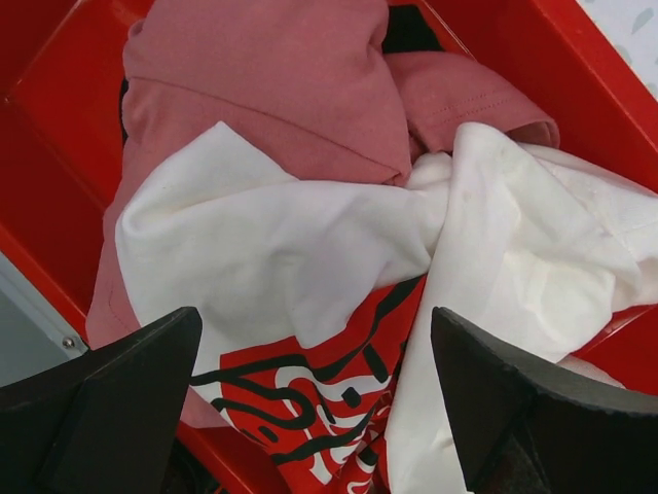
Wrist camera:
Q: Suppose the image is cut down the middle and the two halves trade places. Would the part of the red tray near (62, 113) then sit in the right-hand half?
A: Yes.
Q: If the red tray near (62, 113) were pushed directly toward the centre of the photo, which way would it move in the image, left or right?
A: Right.
